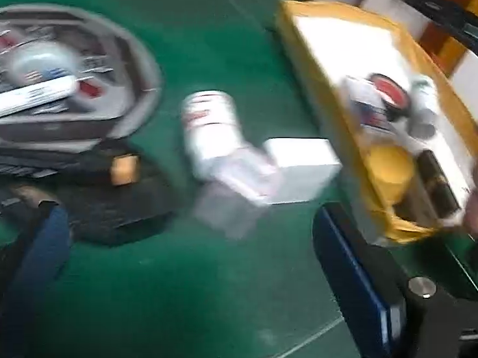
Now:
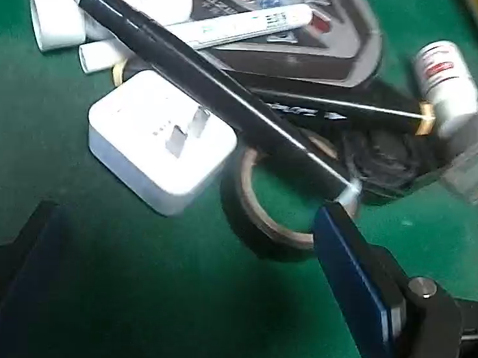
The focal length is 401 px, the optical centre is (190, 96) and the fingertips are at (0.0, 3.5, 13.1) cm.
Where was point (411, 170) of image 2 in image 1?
[127, 215]
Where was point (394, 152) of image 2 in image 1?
[115, 200]
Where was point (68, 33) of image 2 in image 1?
out of view
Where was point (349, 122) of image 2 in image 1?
[60, 178]
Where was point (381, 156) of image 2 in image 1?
[98, 204]
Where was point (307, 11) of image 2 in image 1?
[71, 82]
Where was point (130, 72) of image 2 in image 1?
out of view
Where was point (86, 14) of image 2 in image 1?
out of view
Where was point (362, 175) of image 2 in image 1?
[71, 221]
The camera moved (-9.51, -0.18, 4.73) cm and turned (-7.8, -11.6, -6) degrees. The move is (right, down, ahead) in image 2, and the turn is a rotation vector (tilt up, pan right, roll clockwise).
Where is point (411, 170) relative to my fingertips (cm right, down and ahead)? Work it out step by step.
In image 1: (127, 215)
Lens distortion: too large to triangulate
Estimated depth ≈ 15.8 cm
Right of the camera ≈ 9.9 cm
Down from the camera ≈ 3.4 cm
Offset = (right, down, depth) - fingertips = (9.9, 3.4, 15.8) - (0.0, 3.5, 13.1) = (9.9, -0.1, 2.7) cm
Would closing now pinch that exact spot? no
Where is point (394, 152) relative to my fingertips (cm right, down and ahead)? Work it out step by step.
In image 1: (115, 200)
Lens distortion: too large to triangulate
Estimated depth ≈ 16.0 cm
Right of the camera ≈ 9.0 cm
Down from the camera ≈ 2.5 cm
Offset = (right, down, depth) - fingertips = (9.0, 2.5, 16.0) - (0.0, 3.5, 13.1) = (9.0, -1.0, 2.9) cm
Would closing now pinch that exact spot? no
